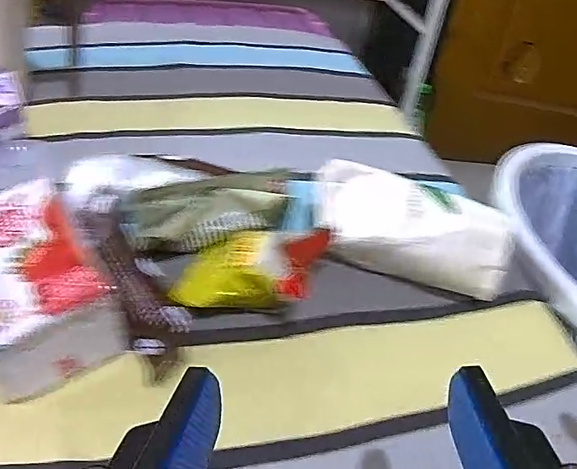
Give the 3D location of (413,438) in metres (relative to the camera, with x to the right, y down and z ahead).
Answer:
(0.044, 0.074, 0.174)

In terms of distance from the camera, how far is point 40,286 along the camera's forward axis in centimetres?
16.0

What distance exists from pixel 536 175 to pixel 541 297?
16.4 cm

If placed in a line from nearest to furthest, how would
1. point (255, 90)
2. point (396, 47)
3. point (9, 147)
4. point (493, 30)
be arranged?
point (9, 147) → point (255, 90) → point (493, 30) → point (396, 47)

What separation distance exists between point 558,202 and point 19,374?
40.9cm

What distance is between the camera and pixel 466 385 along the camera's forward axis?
101 mm

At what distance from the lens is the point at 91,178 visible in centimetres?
22.5

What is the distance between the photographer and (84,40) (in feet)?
1.330

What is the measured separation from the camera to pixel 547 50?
1.191 meters

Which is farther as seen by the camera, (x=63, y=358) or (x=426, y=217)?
(x=426, y=217)

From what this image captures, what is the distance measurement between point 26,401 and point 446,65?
4.057 feet

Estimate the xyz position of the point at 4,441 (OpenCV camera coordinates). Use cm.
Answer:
(-9.8, 6.9, 14.7)

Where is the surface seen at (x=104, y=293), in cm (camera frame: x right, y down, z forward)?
(-6.0, 1.9, 16.1)

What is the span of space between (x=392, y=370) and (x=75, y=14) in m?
0.280

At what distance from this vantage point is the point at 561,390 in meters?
0.199

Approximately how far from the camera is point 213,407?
11.3cm

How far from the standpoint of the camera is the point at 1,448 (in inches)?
5.72

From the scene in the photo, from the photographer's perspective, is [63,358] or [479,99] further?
[479,99]

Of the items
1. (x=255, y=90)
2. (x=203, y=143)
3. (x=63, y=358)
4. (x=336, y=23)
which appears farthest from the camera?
(x=336, y=23)

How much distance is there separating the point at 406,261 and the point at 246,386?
9.1 cm

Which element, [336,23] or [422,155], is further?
[336,23]

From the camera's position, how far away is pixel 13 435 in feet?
0.492

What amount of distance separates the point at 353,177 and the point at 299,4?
1225 millimetres
